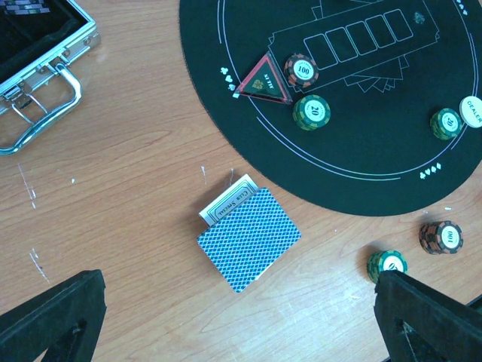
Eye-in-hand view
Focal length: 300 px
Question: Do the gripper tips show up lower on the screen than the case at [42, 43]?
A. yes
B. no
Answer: A

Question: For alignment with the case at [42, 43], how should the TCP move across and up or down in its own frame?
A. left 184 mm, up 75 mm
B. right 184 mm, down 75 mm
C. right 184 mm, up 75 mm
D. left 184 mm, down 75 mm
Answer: A

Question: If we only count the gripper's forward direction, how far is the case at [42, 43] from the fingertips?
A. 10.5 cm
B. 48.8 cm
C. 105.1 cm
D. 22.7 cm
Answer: D

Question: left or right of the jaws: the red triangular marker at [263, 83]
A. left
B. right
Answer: B

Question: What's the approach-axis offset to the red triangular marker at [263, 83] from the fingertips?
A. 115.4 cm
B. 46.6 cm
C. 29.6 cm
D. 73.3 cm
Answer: C

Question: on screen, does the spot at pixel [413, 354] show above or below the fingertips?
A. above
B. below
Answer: B

